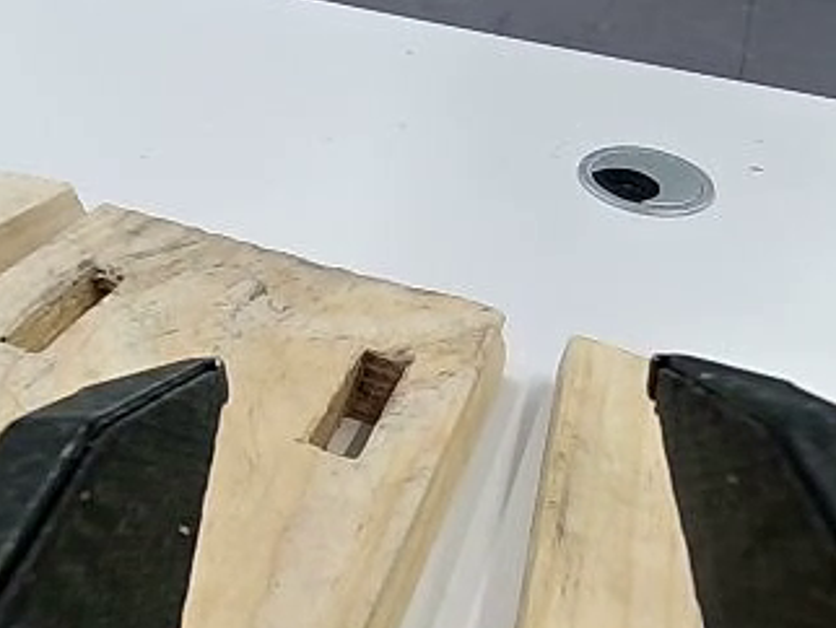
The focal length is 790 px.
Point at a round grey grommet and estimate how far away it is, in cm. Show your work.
Position in the image: (645, 180)
Endpoints: (579, 164), (713, 198)
Size in the image = √((713 − 579)² + (198 − 164)²) = 138 px
Actual size ≈ 6.0 cm
Depth = focal length × actual size ÷ size in the image = 790 × 6.0 ÷ 138 = 34.3 cm
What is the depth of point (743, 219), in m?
0.328
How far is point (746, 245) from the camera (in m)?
0.315
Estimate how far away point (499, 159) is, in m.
0.353
